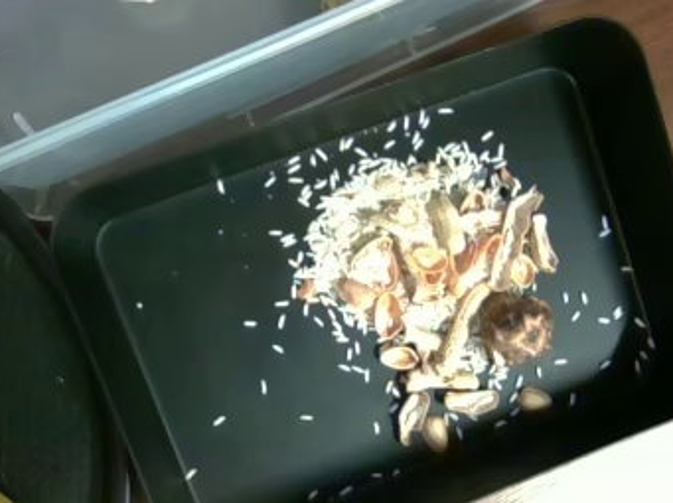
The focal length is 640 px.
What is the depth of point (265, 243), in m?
0.308
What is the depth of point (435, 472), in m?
0.321
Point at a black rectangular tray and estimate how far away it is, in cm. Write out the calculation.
Location: (302, 490)
Opposite edges: (331, 106), (473, 497)
Size in pixels = √((473 − 331)² + (497 − 106)²) = 416 px
Actual size ≈ 19.6 cm
Distance = focal length × actual size / size in pixels = 640 × 19.6 / 416 = 30.2 cm
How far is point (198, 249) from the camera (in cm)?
30.5
